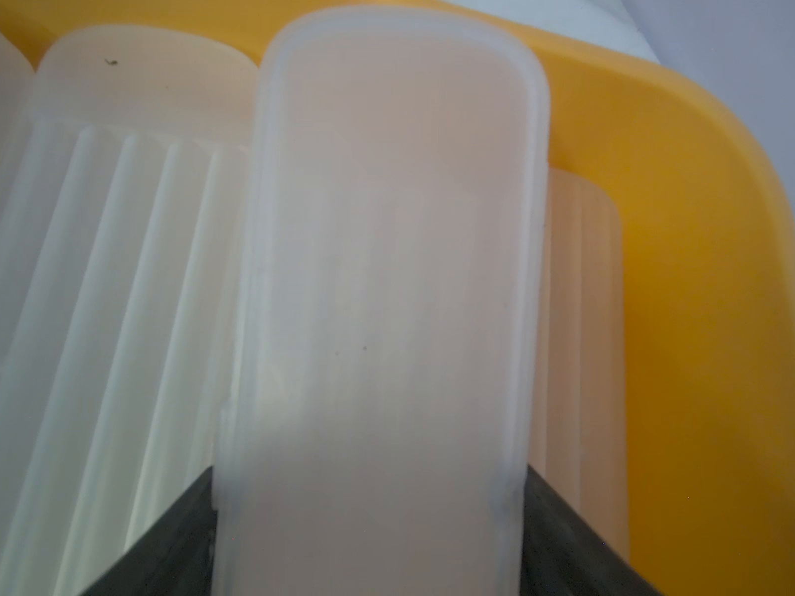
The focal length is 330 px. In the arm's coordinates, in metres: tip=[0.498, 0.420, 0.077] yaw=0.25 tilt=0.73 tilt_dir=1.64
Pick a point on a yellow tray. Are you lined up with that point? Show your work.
Yellow tray: pixel (733, 497)
Going straight down, the gripper lands at: (351, 460)
Gap right in the picture ≈ 0.121 m
Gap up in the picture ≈ -0.006 m
Picture right, in the arm's axes = (cos(yaw), sin(yaw)) = (cos(0.25), sin(0.25)) = (0.969, 0.247)
Picture up, in the arm's axes = (-sin(yaw), cos(yaw)) = (-0.247, 0.969)
Move = gap right · picture right + gap up · picture up = 0.121 · (0.969, 0.247) + (-0.006) · (-0.247, 0.969) = (0.119, 0.024) m
New position = tip + move = (0.498, 0.420) + (0.119, 0.024) = (0.617, 0.444) m
Distance to move = √(0.119² + 0.024²) = 0.121 m
Lined up (within 0.02 m)? 0.121 ≥ 0.02, so no
